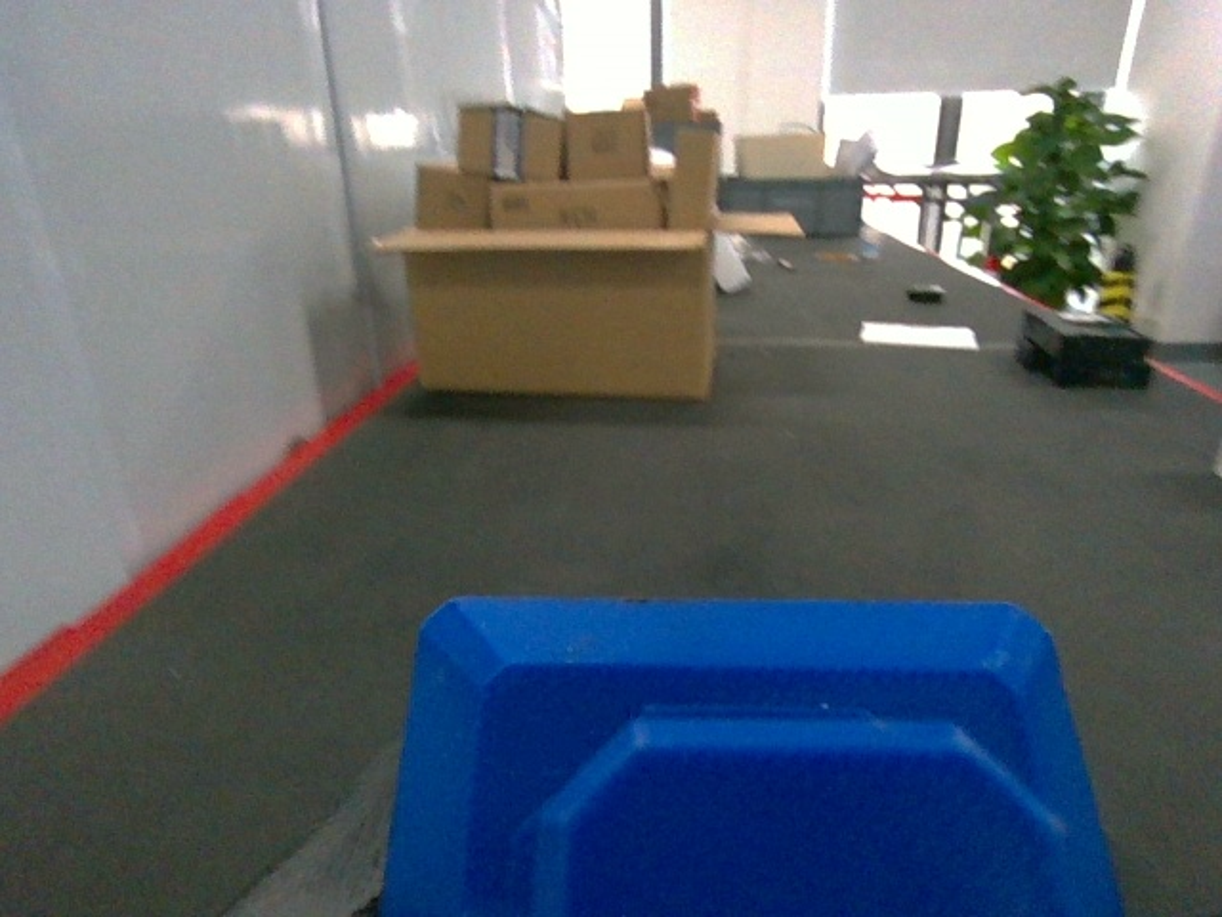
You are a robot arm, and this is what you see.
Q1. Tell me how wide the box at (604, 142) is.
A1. 12.1 cm

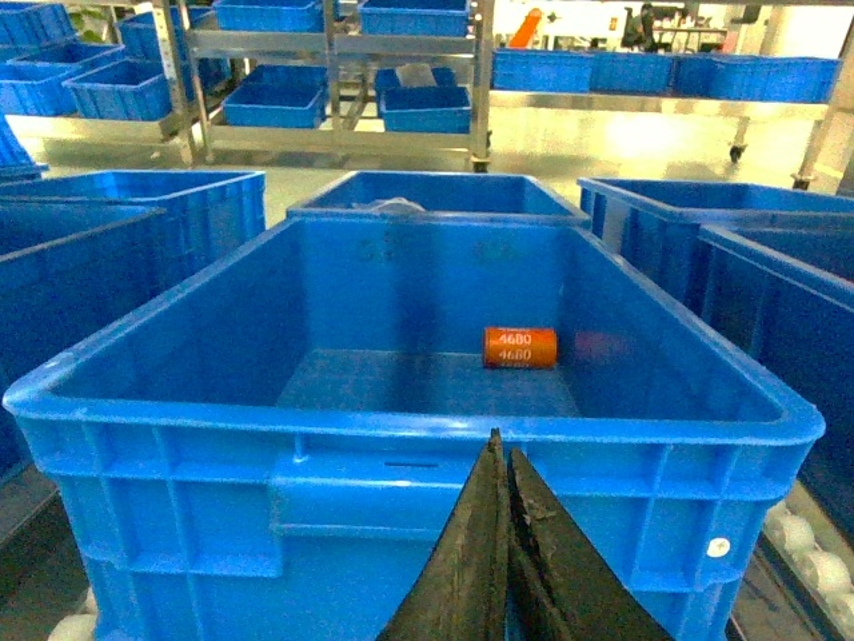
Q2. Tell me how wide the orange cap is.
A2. 4.2 cm

